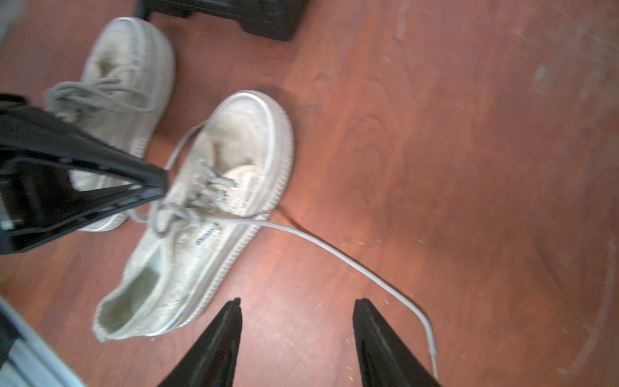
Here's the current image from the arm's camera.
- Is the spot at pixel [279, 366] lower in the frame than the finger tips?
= yes
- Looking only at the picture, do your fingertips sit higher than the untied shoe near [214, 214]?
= no
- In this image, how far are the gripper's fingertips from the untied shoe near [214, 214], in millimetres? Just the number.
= 130
